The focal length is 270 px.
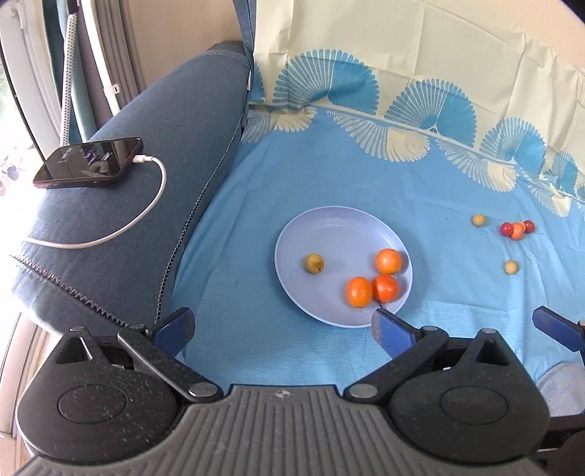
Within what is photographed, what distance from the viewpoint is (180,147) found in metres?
0.33

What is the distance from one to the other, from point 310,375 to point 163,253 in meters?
0.22

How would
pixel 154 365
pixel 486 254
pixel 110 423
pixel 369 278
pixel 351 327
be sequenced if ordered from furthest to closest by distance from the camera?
1. pixel 486 254
2. pixel 369 278
3. pixel 351 327
4. pixel 154 365
5. pixel 110 423

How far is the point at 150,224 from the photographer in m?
0.27

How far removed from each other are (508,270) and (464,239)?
10.7 cm

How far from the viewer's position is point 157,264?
0.949 feet

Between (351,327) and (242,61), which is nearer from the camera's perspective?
(351,327)

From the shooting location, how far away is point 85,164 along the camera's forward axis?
241 mm

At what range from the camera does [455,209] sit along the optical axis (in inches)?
17.96

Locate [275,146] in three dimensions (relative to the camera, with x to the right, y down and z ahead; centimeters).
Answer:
(-2.1, -19.7, 52.0)

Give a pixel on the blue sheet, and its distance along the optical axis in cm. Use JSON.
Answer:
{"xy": [329, 190], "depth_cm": 46.2}

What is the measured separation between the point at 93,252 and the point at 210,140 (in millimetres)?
269

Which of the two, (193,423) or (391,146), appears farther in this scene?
(391,146)

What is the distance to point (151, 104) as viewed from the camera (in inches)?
13.54

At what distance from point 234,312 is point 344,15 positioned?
24.80 inches

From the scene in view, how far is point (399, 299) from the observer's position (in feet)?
1.08

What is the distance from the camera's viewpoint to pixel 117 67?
1.964 feet

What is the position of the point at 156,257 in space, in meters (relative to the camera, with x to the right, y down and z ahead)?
(-0.148, 0.015, 0.286)
